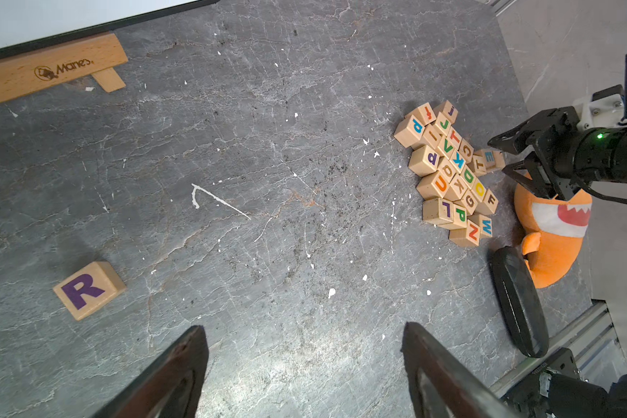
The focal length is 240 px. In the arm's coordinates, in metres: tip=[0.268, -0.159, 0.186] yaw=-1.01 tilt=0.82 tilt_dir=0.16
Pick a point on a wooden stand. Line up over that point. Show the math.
Wooden stand: pixel (22, 68)
Where the gripper would land: (238, 300)
Gap right in the picture ~ -0.169 m
Gap up in the picture ~ 0.154 m
Picture right, in the arm's axes = (cos(yaw), sin(yaw)) = (cos(-1.01), sin(-1.01)) = (0.532, -0.847)
Picture up, in the arm's axes = (-sin(yaw), cos(yaw)) = (0.847, 0.532)
Move = gap right * picture right + gap up * picture up = -0.169 * (0.532, -0.847) + 0.154 * (0.847, 0.532) = (0.041, 0.225) m
Goal = tip + move = (0.268, -0.159) + (0.041, 0.225) = (0.309, 0.066) m
Length of the move = sqrt(0.041**2 + 0.225**2) = 0.229 m
Already lined up (within 0.02 m)? 0.229 >= 0.02, so no
